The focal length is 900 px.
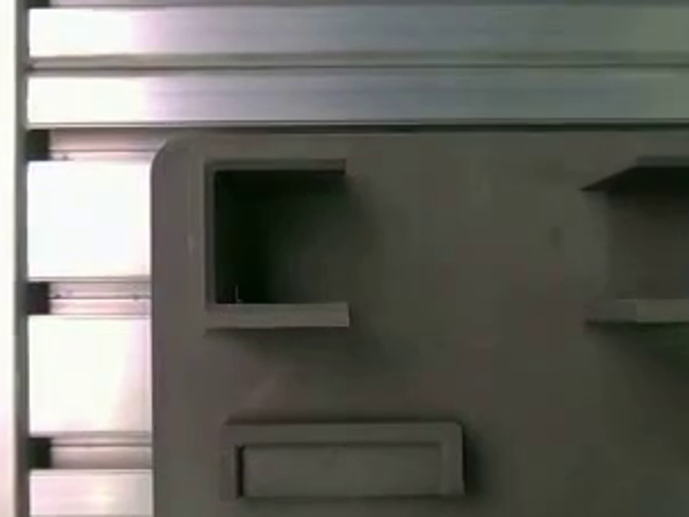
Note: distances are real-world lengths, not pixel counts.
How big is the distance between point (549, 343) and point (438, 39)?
84 millimetres

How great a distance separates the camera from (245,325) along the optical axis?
0.613 feet

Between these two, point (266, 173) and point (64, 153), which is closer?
point (266, 173)

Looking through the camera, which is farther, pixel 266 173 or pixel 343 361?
pixel 343 361

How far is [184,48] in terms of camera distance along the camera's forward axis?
235 millimetres

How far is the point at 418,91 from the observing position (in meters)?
0.237

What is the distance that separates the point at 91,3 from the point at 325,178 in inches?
3.36

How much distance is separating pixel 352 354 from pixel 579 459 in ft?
0.206

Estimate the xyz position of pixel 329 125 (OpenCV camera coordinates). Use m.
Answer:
(-0.004, -0.035, 0.236)

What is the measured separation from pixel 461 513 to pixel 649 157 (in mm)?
97

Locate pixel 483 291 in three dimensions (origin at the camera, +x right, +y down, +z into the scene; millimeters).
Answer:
(35, 8, 228)

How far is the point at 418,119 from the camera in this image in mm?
236

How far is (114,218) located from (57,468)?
2.63 inches

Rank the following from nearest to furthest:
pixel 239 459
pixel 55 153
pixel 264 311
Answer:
pixel 264 311 < pixel 239 459 < pixel 55 153

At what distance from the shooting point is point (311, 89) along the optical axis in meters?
0.236

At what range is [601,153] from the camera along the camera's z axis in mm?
231

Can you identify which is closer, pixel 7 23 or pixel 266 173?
pixel 266 173

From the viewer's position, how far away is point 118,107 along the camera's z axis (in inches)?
9.20

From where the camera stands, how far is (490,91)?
0.779 ft

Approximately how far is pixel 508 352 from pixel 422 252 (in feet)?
0.109

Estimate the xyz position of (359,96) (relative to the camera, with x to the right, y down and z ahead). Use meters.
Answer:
(0.004, -0.042, 0.236)

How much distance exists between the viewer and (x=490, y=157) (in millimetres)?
230

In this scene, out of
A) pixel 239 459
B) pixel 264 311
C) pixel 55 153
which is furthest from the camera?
pixel 55 153
